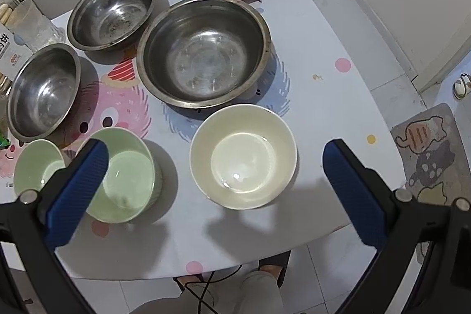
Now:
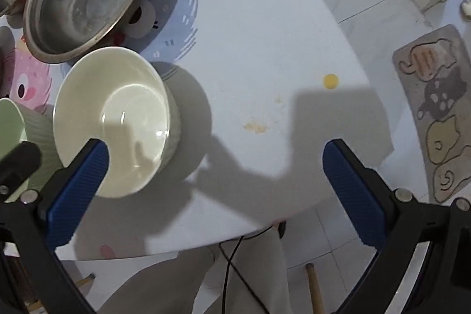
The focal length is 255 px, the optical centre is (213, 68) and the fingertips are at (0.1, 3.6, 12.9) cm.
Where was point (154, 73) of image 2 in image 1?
[288, 131]
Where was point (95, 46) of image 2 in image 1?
[232, 101]
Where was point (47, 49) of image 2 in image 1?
[165, 92]
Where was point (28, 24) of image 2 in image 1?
[143, 64]
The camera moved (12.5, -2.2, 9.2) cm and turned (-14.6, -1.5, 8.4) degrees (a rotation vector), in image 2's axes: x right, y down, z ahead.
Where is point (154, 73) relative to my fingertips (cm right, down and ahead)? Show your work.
Same point in image 1: (288, 131)
Lens distortion: small
Corrected for the turn = (288, 131) rotated by (14.6, 1.5, -8.4) degrees = (297, 53)
Disparity in x = 297 − 154 = 143 px
Pixels from centre = 297 − 213 = 84 px
Depth = (focal length × move right − pixels from centre × move ahead) / disparity = (255 × 12.5 − 84 × 9.2) / 143 = (3187.5 − 772.8) / 143 = 2414.7 / 143 = 16.9 cm
Right of the camera = (x − centre x) × depth / focal length = (154 − 213) × 16.9 / 255 = -3.9 cm
Down from the camera = (y − centre y) × depth / focal length = (73 − 68) × 16.9 / 255 = 0.3 cm
From the fingertips = (right, down, depth) − fingertips = (-3.9, 0.3, 16.9) − (0.1, 3.6, 12.9) = (-4.0, -3.3, 4.0) cm
Is that point where the fingertips would close? no
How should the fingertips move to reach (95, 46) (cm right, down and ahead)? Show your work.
Same point in image 1: (232, 101)
Lens distortion: significant, but it mostly cancels in the depth
Corrected for the turn = (232, 101) rotated by (14.6, 1.5, -8.4) degrees = (239, 32)
Disparity in x = 239 − 95 = 144 px
Pixels from centre = 239 − 213 = 26 px
Depth = (focal length × move right − pixels from centre × move ahead) / disparity = (255 × 12.5 − 26 × 9.2) / 144 = (3187.5 − 239.2) / 144 = 2948.3 / 144 = 20.5 cm
Right of the camera ≈ -10.3 cm
Down from the camera ≈ -1.9 cm
From the fingertips = (right, down, depth) − fingertips = (-10.3, -1.9, 20.5) − (0.1, 3.6, 12.9) = (-10.4, -5.5, 7.6) cm
Is that point where the fingertips would close? no
